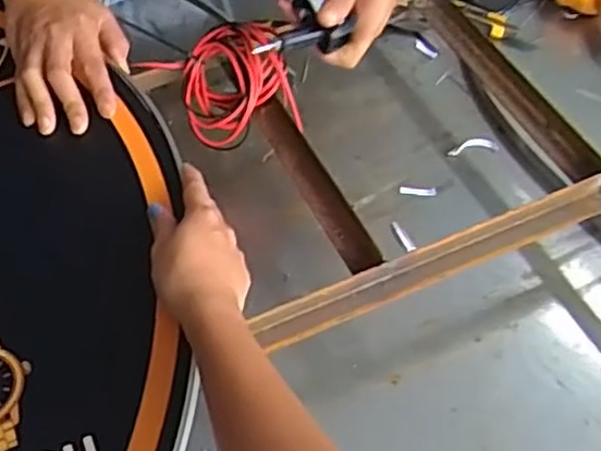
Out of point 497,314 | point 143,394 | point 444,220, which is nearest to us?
point 143,394

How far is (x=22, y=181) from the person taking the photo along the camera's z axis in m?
0.61

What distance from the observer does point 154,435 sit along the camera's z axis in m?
0.47

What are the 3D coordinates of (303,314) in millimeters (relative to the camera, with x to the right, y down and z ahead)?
(2, 74, 611)

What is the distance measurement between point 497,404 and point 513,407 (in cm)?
1.4

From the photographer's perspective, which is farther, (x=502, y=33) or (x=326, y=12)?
(x=502, y=33)

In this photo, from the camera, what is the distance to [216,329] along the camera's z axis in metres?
0.45

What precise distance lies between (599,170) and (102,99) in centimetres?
45.8

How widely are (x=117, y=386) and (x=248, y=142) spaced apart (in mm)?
394

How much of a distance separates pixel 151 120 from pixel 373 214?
0.27 metres

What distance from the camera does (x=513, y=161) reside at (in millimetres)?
846

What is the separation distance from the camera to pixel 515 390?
66.6 centimetres

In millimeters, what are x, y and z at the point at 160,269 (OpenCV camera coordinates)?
(-98, 31, 511)

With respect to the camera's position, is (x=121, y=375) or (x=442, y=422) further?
(x=442, y=422)

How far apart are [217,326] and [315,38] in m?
0.32

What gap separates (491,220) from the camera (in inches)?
26.47

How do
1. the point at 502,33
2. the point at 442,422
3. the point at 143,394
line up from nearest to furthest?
the point at 143,394, the point at 442,422, the point at 502,33

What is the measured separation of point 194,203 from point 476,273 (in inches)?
12.13

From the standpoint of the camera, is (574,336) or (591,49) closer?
(574,336)

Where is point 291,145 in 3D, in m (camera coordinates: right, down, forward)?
(-0.010, -0.078, 0.732)

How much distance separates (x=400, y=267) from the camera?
0.64 metres

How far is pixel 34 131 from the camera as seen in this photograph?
0.65m

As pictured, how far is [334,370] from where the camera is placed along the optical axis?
69.6 centimetres
